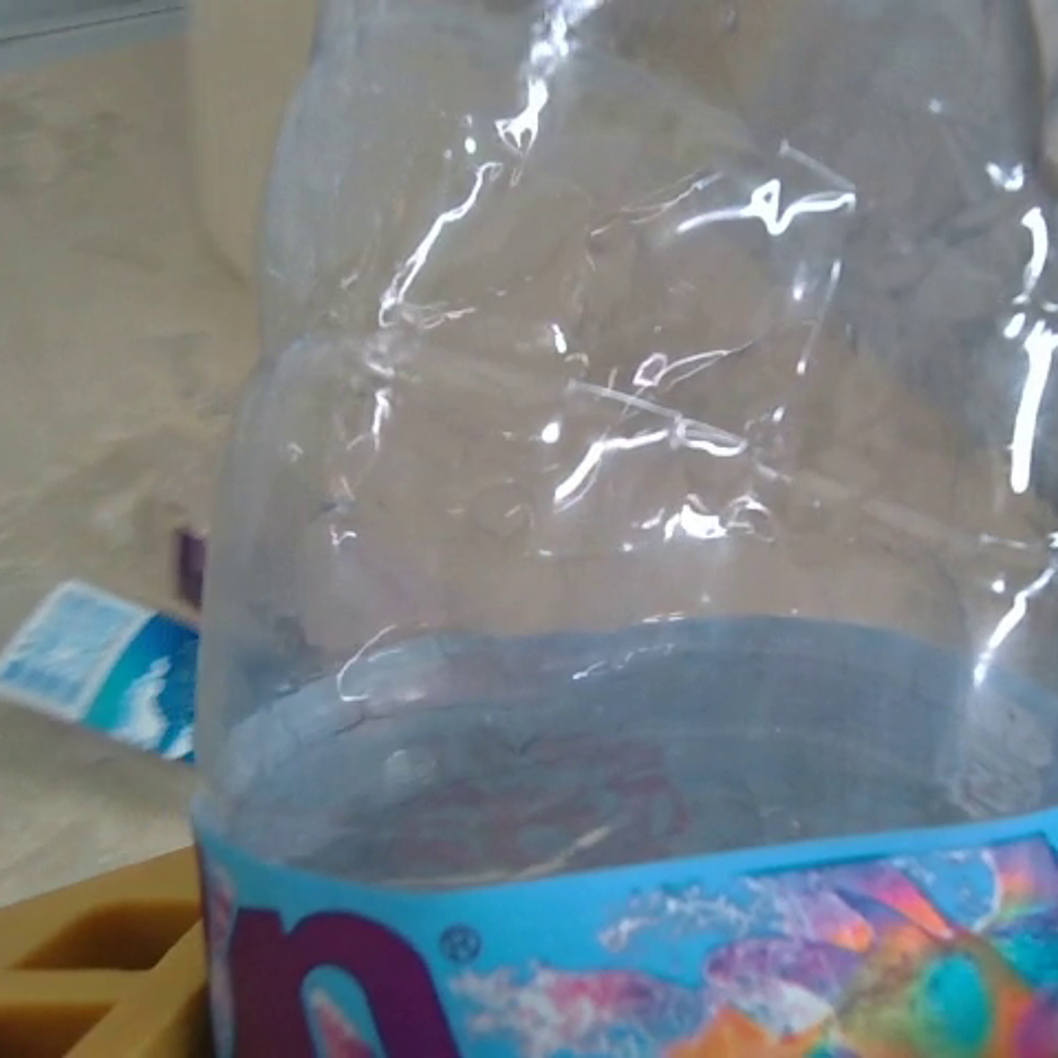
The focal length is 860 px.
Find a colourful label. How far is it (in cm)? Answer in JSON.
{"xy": [102, 662], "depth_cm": 25.7}
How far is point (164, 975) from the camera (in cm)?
6.0
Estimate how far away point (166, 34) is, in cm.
52.8
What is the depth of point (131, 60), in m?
0.501
